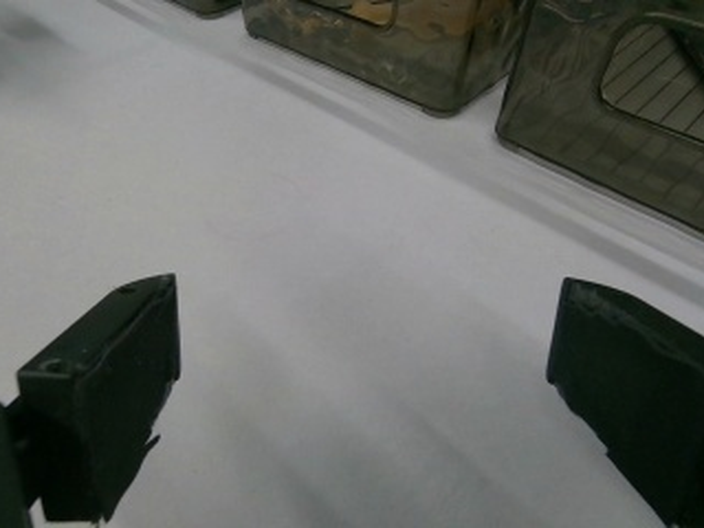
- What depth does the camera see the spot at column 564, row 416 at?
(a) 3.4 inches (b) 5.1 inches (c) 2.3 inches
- (b) 5.1 inches
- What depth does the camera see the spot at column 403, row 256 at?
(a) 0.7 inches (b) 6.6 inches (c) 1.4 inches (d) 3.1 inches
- (b) 6.6 inches
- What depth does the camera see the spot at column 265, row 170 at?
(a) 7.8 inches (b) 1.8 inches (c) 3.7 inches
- (a) 7.8 inches
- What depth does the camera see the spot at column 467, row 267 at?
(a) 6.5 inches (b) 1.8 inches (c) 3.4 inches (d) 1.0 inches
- (a) 6.5 inches
